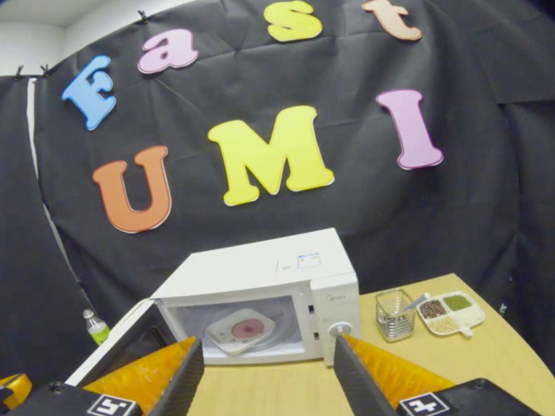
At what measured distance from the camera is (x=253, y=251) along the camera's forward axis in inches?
26.51

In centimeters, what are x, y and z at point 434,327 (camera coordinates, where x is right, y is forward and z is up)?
(38.1, 48.1, -30.3)

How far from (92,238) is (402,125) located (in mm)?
1200

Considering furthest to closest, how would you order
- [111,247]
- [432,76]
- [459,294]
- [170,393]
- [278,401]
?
[111,247], [432,76], [459,294], [278,401], [170,393]

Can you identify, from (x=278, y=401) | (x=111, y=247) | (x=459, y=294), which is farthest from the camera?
(x=111, y=247)

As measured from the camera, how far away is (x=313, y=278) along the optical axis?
1.441 ft

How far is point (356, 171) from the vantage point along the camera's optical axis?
0.787 m

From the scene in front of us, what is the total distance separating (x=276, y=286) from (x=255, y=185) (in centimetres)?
45.1

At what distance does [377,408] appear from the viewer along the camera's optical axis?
6.4 cm

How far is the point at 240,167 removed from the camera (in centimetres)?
80.7

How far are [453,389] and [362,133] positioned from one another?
2.656 feet

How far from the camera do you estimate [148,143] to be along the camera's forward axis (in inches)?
30.53

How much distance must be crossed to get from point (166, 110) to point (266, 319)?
2.543 feet

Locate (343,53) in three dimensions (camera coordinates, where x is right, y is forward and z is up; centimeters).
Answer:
(22.5, 71.5, 59.4)

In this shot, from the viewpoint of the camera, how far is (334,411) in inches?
12.88

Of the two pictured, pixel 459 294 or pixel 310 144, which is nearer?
pixel 459 294

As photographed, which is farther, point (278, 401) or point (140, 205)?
point (140, 205)

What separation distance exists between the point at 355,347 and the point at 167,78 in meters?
0.950

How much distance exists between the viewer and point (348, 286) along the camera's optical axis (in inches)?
16.01

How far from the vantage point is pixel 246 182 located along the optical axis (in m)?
0.814

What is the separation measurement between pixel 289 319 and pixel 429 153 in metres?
0.713

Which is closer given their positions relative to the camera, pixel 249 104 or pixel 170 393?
pixel 170 393

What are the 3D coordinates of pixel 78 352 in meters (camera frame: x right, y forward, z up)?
(-0.646, 0.536, -0.507)
